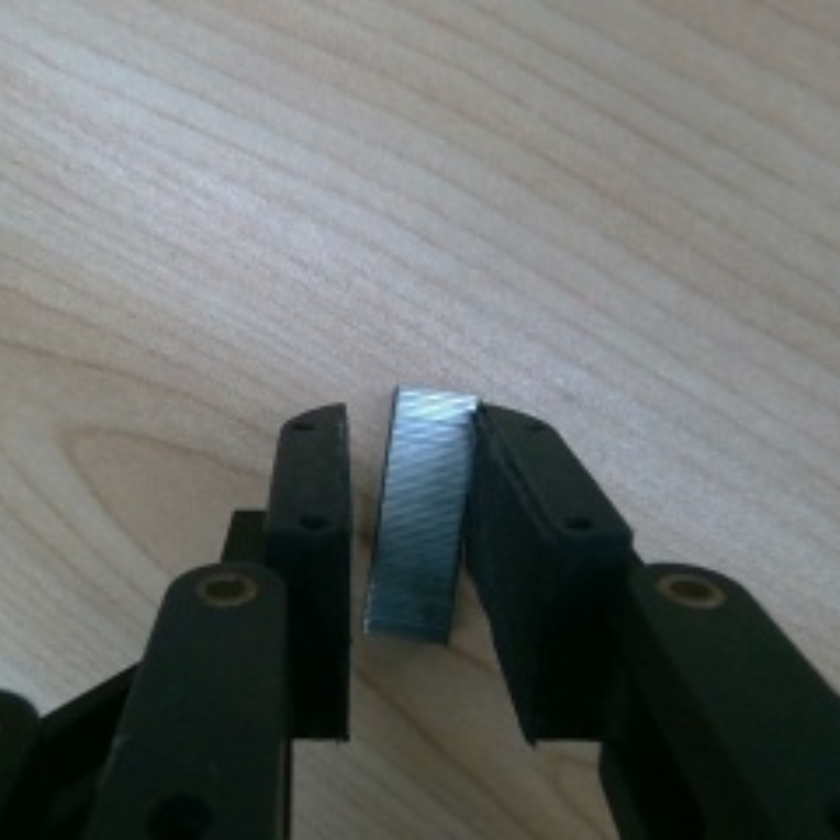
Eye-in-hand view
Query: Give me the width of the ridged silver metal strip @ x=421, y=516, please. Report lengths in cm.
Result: 1.0
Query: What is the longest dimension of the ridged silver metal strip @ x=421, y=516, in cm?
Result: 3.5
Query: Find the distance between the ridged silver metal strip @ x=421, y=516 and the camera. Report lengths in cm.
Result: 9.5
